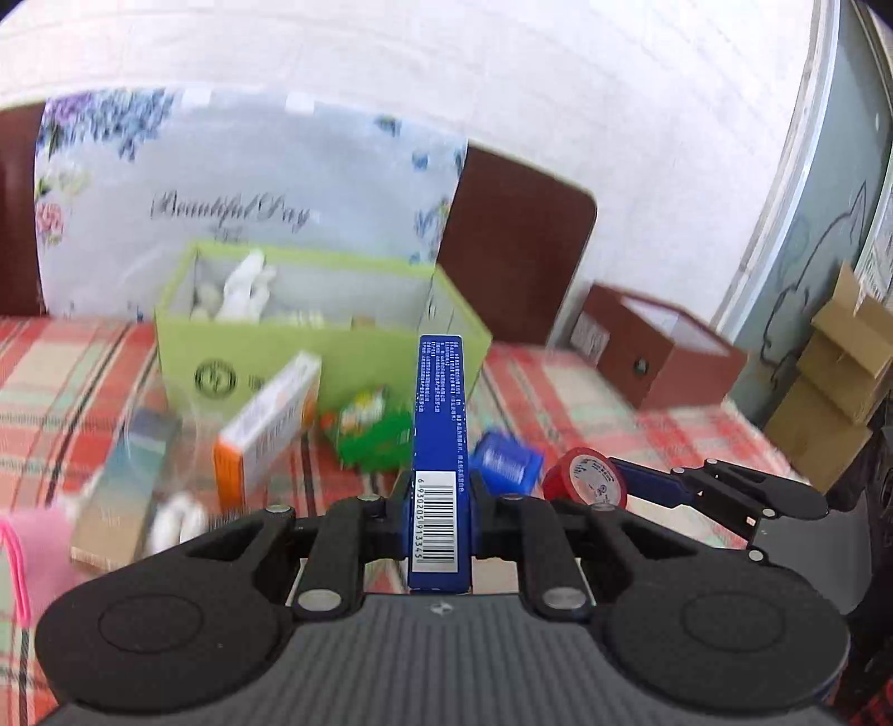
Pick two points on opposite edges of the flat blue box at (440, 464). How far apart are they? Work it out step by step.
Real size: about 1.8 cm
Endpoints: (412, 464), (467, 464)
Size in pixels = 467 - 412 = 55 px
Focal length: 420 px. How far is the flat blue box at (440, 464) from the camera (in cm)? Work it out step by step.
Distance from the camera = focal length * real size / size in pixels = 420 * 1.8 / 55 = 13.7 cm
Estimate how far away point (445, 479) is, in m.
0.126
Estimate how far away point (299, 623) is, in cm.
5.5
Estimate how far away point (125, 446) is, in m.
0.215
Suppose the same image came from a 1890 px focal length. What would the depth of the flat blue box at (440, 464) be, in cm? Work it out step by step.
Distance from the camera = focal length * real size / size in pixels = 1890 * 1.8 / 55 = 61.9 cm
